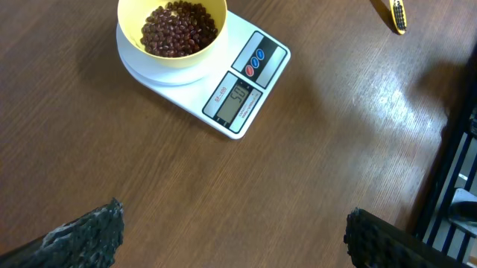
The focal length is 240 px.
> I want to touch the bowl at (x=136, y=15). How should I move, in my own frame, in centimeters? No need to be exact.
left 12, up 7, forward 25
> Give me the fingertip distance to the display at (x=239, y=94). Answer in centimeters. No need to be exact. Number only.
24
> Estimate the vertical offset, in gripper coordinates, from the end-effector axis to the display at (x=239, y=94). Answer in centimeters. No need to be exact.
down 2
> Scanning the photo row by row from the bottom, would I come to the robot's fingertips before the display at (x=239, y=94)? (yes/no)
Yes
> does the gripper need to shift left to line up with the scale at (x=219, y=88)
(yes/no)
Yes
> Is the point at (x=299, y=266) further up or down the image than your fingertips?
Down
